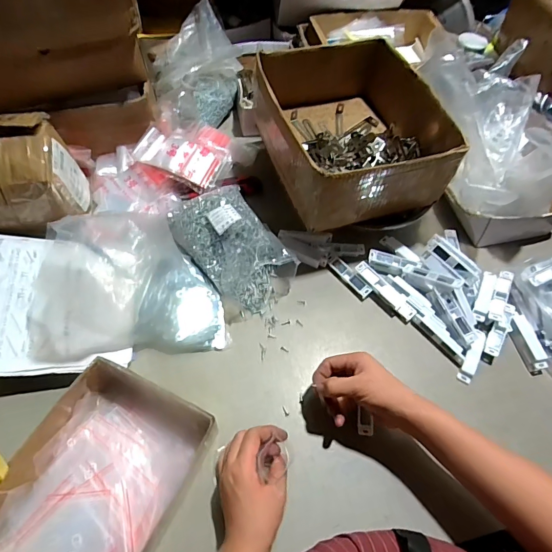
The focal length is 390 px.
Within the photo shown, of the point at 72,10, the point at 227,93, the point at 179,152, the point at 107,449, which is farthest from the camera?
the point at 227,93

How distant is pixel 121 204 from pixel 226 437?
1.419 feet

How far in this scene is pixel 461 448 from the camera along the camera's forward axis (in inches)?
16.61

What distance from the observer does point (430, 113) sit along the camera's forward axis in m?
0.632

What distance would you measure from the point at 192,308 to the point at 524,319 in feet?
1.677

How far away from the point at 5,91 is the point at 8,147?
149 millimetres

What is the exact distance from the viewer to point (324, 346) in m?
0.594

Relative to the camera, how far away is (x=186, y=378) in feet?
1.820

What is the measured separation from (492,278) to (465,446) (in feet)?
1.040

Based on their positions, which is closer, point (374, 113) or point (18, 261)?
point (18, 261)

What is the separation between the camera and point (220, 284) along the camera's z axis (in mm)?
622

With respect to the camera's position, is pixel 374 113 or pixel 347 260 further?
pixel 374 113

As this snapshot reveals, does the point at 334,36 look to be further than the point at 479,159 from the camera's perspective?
Yes

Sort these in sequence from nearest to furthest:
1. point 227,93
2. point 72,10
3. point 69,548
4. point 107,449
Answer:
point 69,548 → point 107,449 → point 72,10 → point 227,93

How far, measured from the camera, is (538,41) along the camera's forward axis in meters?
0.697

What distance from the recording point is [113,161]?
2.429 ft

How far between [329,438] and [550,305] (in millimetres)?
396

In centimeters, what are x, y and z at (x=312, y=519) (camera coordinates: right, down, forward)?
(4.4, 29.7, 47.7)

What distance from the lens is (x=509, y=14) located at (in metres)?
0.755

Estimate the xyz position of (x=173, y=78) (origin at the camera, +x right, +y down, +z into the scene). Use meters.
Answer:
(-0.203, -0.389, 0.770)

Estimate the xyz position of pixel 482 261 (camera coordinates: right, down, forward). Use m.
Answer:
(0.372, -0.026, 0.702)

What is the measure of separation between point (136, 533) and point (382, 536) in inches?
10.41

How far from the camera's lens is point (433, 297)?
24.42 inches
